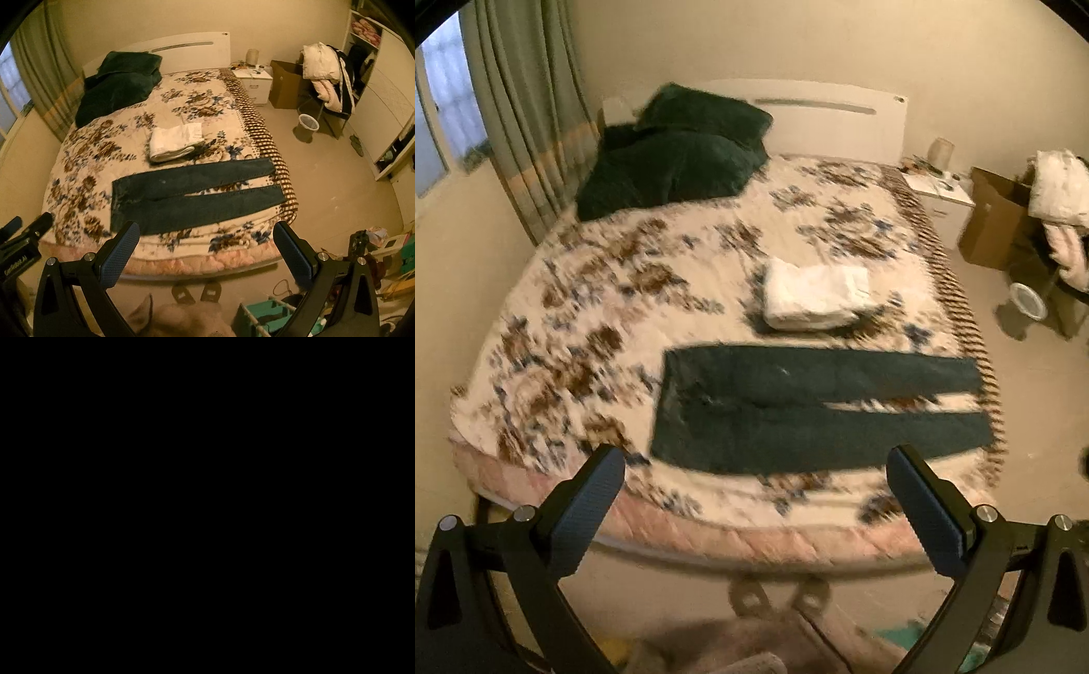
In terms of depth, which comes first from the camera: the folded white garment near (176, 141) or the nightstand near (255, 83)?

The folded white garment

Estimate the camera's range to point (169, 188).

29.4 inches

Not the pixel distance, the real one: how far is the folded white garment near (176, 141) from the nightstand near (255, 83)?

55.9 inches

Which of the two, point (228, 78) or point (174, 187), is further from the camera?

Point (228, 78)

